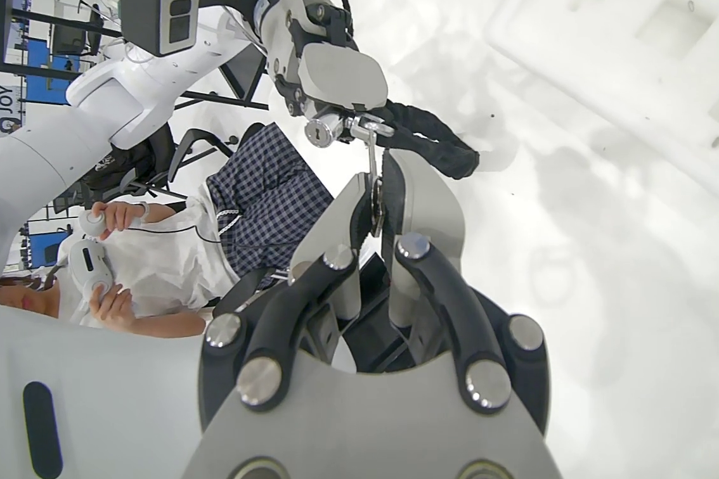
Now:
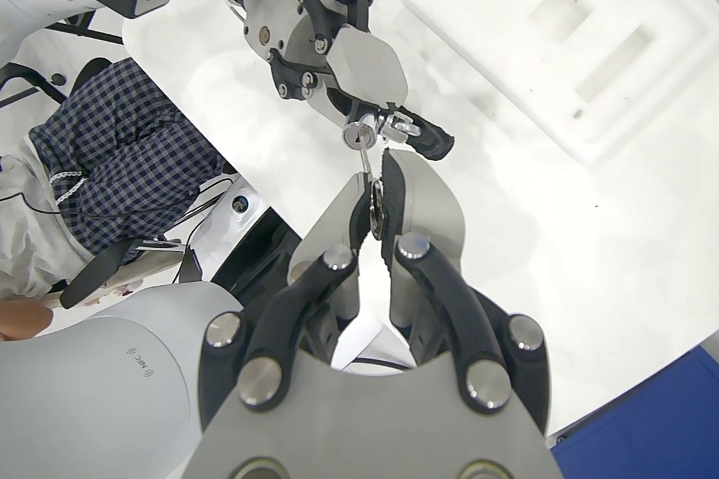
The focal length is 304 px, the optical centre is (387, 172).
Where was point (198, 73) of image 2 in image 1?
hidden
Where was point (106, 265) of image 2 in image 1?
[247, 287]
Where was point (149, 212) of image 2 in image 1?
[282, 245]
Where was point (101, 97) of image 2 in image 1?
[255, 153]
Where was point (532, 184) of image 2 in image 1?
[663, 232]
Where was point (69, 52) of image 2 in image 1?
[242, 119]
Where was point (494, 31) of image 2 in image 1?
[592, 58]
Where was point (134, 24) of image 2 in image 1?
[277, 95]
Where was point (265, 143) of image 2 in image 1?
hidden
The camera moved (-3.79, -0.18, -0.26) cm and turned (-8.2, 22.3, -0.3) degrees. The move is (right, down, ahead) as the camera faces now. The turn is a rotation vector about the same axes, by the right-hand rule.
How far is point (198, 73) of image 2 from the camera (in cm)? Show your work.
In image 1: hidden, so can't triangulate
Depth by eye: about 49.5 cm
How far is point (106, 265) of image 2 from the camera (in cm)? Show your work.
In image 1: (247, 287)
Lens distortion: too large to triangulate
Depth by eye: about 60.4 cm
